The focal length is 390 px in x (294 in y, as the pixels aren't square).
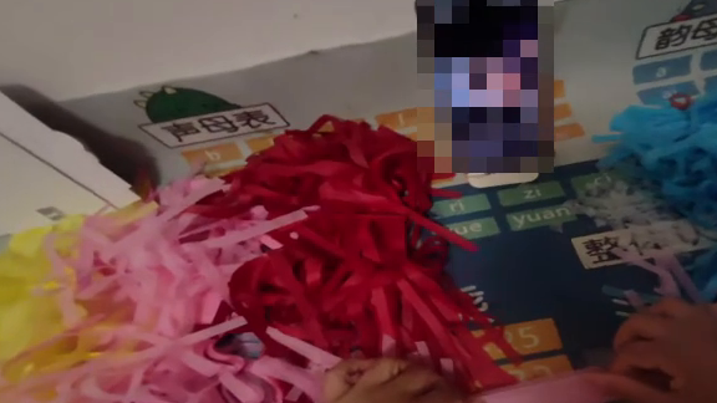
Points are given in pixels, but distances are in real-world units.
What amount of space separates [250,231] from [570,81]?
0.368m

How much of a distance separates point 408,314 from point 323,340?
6.9 centimetres

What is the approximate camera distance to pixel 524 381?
0.790 ft

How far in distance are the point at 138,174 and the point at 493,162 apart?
37.6 centimetres

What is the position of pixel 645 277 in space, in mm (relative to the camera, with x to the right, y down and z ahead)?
(224, 76, 259)

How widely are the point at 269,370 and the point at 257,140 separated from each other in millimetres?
306

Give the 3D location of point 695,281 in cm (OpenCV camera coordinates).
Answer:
(25.2, 7.6, 23.8)

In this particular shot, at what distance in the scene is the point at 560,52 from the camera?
14.87 inches

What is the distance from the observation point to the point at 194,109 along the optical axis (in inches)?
17.18

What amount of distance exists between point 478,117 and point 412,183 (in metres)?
0.119

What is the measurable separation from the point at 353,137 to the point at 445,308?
22.3 centimetres

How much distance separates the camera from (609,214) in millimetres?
298

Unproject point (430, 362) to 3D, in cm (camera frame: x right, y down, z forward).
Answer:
(5.1, 15.7, 26.6)

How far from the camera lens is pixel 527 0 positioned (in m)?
0.269

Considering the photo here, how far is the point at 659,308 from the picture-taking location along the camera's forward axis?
22.3 cm

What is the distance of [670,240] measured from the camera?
0.881 ft

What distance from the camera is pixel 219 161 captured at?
492 mm

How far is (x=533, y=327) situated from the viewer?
26.5cm
